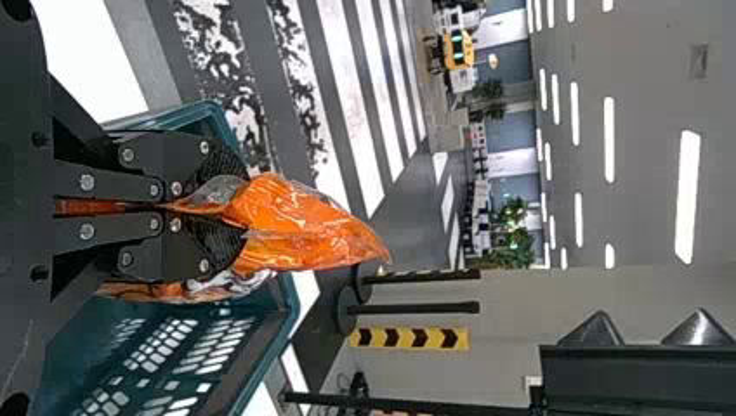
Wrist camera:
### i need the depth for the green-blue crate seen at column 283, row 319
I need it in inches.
13.1 inches

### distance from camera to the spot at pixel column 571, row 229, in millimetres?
8732 millimetres

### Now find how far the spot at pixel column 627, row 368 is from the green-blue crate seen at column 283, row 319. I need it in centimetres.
154.7 centimetres

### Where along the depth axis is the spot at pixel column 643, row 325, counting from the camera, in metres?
2.113 metres

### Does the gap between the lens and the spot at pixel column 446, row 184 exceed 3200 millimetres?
yep

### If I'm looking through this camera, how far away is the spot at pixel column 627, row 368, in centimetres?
137.3 centimetres

